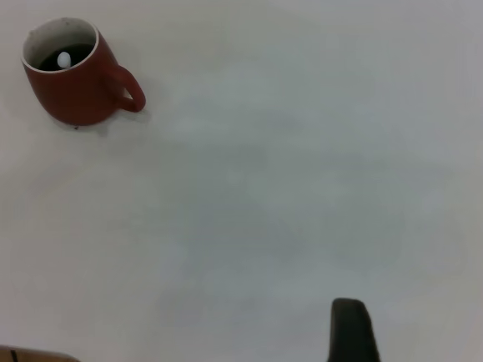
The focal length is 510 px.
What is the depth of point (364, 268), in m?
0.49
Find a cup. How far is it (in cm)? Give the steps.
Location: (76, 82)
Opposite edges: (41, 104), (111, 51)
Size in pixels = sqrt((111 - 41)^2 + (104 - 51)^2) = 88 px
True size: about 9.8 cm
Depth = focal length * true size / size in pixels = 510 * 9.8 / 88 = 56.8 cm
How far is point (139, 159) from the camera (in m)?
0.55
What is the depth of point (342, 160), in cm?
54.8
